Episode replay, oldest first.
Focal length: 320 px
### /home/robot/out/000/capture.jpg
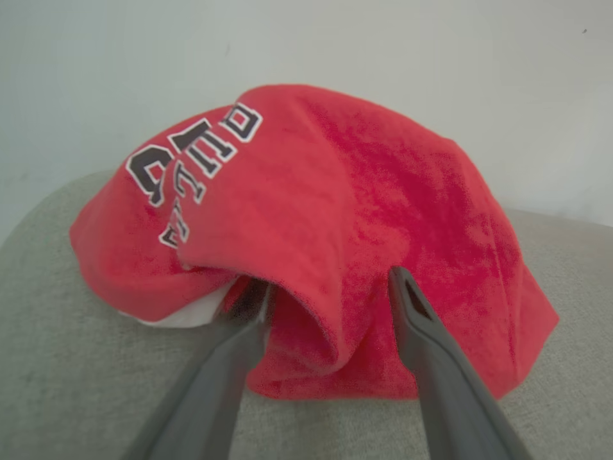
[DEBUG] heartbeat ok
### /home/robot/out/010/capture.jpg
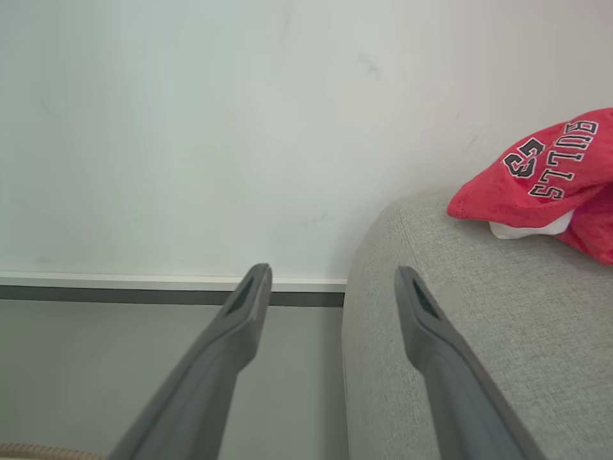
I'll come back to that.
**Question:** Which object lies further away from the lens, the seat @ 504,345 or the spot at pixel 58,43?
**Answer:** The spot at pixel 58,43.

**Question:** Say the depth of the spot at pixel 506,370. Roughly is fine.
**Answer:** 151 mm.

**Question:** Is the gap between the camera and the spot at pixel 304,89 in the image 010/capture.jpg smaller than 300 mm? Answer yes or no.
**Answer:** No.

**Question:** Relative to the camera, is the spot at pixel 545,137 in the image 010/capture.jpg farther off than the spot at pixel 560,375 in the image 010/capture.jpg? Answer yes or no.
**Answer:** Yes.

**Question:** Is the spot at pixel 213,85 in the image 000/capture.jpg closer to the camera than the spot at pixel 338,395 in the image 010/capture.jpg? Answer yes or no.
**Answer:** Yes.

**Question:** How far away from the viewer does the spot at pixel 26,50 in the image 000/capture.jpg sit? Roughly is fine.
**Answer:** 259 mm.

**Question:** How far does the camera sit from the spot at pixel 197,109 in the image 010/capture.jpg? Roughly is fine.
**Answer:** 436 mm.

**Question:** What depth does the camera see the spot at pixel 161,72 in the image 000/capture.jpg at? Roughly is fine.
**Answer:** 290 mm.

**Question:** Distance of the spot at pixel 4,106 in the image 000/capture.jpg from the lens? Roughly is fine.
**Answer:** 282 mm.

